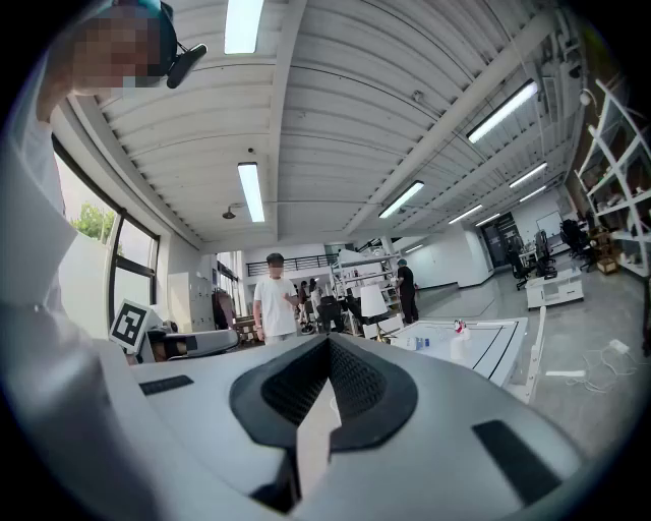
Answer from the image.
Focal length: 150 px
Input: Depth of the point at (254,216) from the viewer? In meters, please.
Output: ~2.20 m
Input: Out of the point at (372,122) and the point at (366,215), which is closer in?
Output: the point at (372,122)
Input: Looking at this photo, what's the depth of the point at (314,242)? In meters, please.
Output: ~4.08 m
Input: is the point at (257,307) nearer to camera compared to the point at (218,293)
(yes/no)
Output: yes
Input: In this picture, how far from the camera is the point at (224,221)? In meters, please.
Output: ~2.64 m
